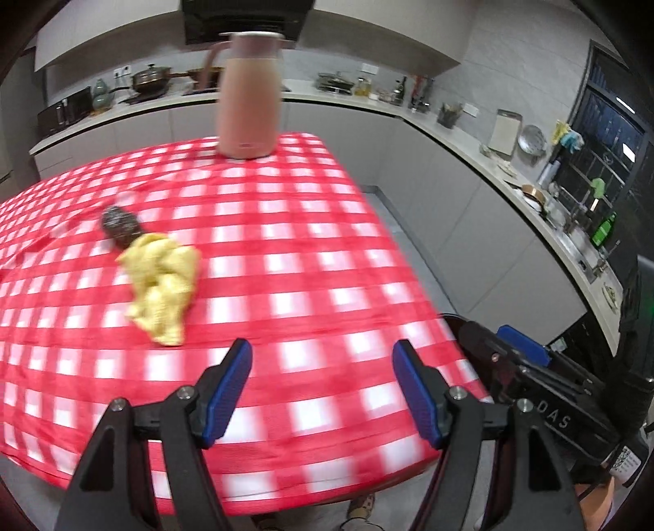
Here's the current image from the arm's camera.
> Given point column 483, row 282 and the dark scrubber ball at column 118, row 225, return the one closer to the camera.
The closer one is the dark scrubber ball at column 118, row 225.
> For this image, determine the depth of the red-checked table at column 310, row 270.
Close to 28.0 centimeters.
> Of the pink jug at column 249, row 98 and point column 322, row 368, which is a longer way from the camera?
My answer is the pink jug at column 249, row 98.
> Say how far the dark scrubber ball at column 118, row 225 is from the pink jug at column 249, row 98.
~29.4 centimeters
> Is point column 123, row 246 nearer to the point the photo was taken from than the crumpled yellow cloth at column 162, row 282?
Nope
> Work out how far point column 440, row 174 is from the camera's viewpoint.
135.2 centimeters from the camera.
